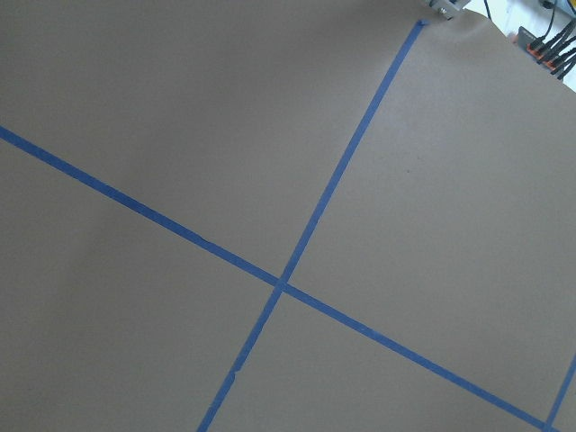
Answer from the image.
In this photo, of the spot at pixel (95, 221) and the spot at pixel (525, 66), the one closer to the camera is the spot at pixel (95, 221).
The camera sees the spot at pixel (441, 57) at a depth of 50.6 centimetres.
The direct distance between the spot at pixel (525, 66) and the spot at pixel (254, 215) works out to 39.7 centimetres.
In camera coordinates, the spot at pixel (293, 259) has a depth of 46.0 centimetres.
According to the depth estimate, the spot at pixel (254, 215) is 45.1 centimetres from the camera.
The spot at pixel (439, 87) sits 50.5 centimetres from the camera.
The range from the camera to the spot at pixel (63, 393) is 40.5 centimetres.
